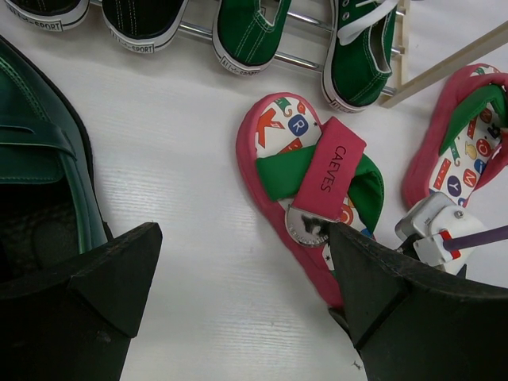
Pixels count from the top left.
Question: Of the soft green sneaker located at (357, 71) or the black sneaker located at (144, 25), which would a left-moving sweep hit last? Return JSON.
Answer: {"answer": "the black sneaker"}

Question: If the flip-flop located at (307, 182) switched sides relative to the gripper, would it end up on the camera's right? Return JSON.
Answer: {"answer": "no"}

Question: If the robot turned its wrist camera as little as possible so that the black sneaker located at (144, 25) just slipped out of view, would it turn right or left? Return JSON.
Answer: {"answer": "right"}

Question: If horizontal pixel positions are counted from the image's right edge, is the soft green sneaker located at (357, 71)'s value smaller or larger than the gripper's? Return JSON.
Answer: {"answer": "smaller"}

Question: Which direction, right or left, in the camera's frame, would you tell someone to slide the flip-flop so it sits level with the gripper side to side? Return JSON.
Answer: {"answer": "left"}

